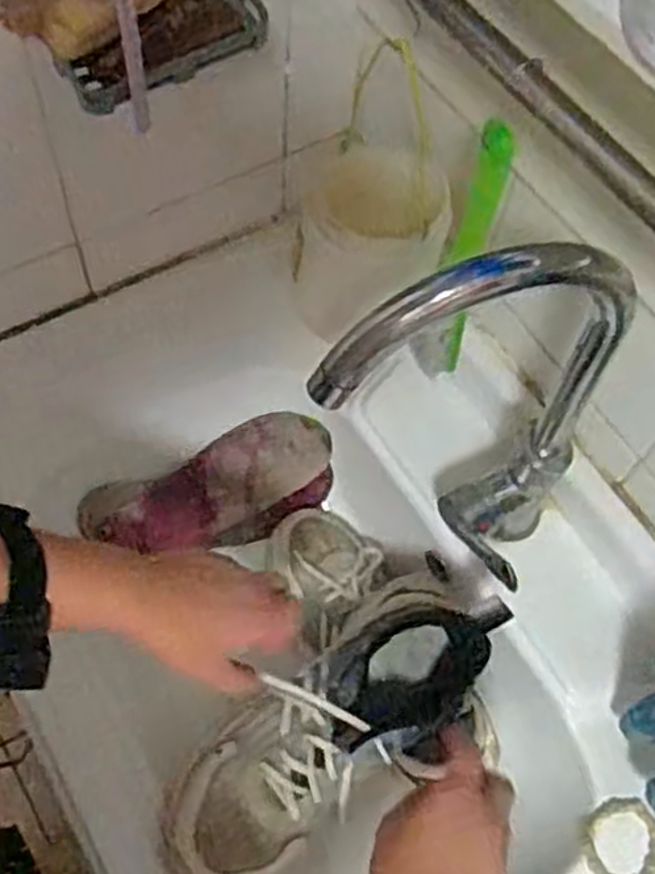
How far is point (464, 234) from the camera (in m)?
0.587
